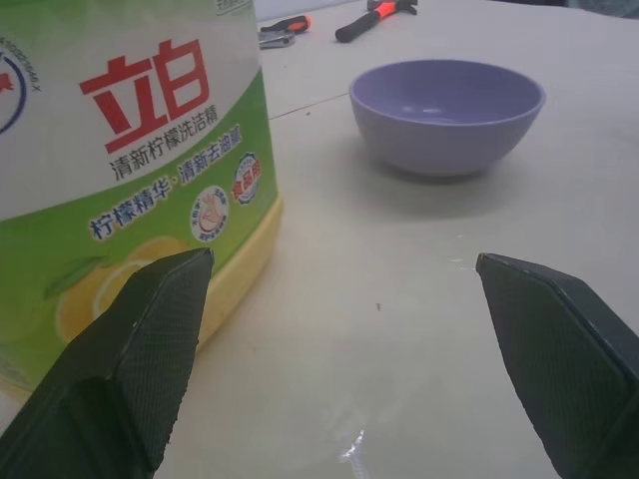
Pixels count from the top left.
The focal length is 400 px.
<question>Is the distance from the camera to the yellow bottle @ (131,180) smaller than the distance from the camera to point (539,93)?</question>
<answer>yes</answer>
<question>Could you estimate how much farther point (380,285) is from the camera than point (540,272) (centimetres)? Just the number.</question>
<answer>14.3</answer>
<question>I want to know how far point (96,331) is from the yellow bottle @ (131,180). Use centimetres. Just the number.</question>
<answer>7.6</answer>
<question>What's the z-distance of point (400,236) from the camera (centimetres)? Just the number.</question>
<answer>25.4</answer>
